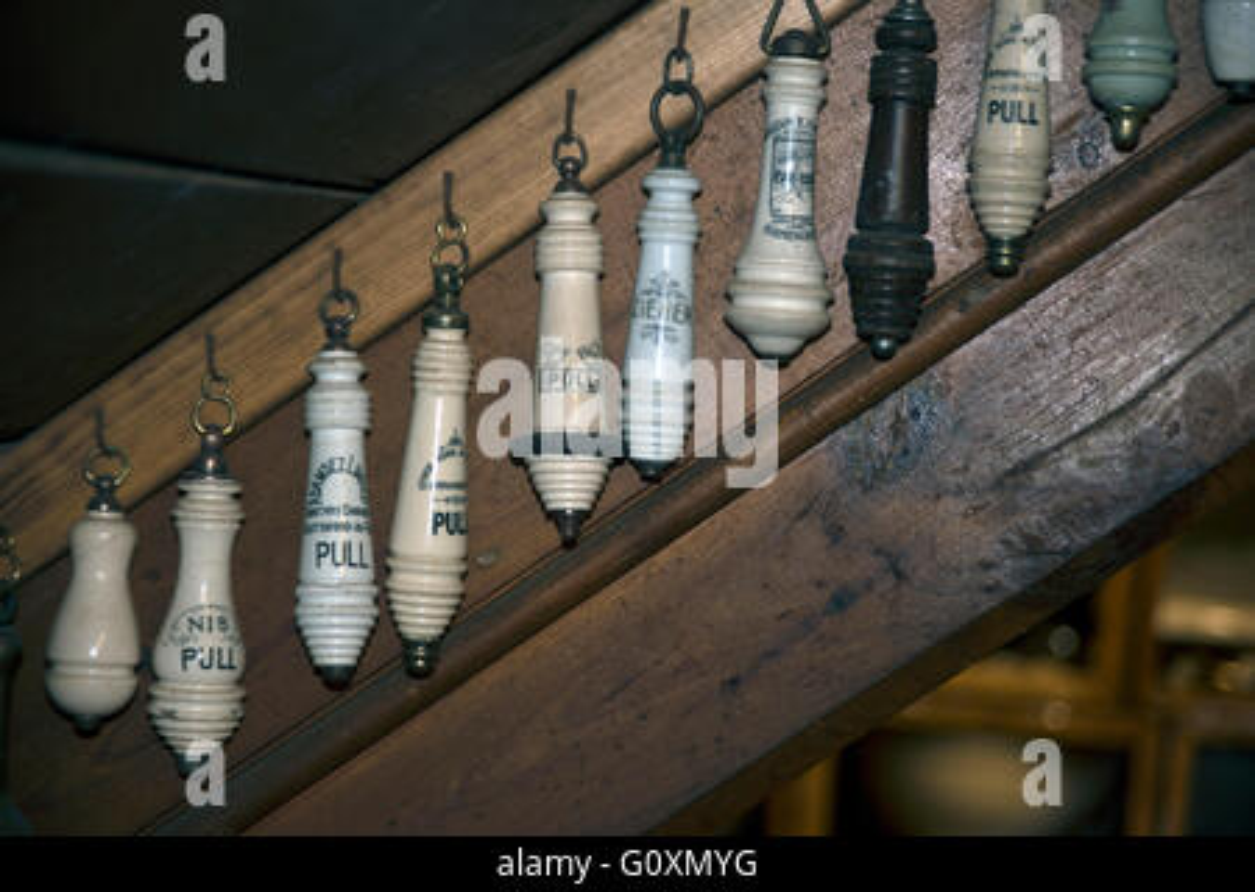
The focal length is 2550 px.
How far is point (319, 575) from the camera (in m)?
0.937
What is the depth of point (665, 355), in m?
0.917
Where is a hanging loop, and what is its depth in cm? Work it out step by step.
Position in the image: (450, 238)
Endpoints: (447, 171), (458, 280)
Size in the image = sqrt((458 - 447)^2 + (280 - 171)^2) = 110 px
Actual size: about 4.1 cm
Depth = focal length * actual size / size in the image = 2550 * 4.1 / 110 = 95.0 cm
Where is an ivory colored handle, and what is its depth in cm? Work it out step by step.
Position in the image: (570, 363)
Endpoints: (570, 193), (570, 542)
Size in the image = 542 - 193 = 349 px
Actual size: about 12.7 cm
Depth = focal length * actual size / size in the image = 2550 * 12.7 / 349 = 92.8 cm
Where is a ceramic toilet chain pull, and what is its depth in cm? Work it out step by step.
Position in the image: (433, 464)
Endpoints: (416, 675), (450, 174)
Size in the image = sqrt((450 - 416)^2 + (675 - 174)^2) = 502 px
Actual size: about 18.5 cm
Depth = focal length * actual size / size in the image = 2550 * 18.5 / 502 = 94.0 cm
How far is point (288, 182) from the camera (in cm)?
92.4
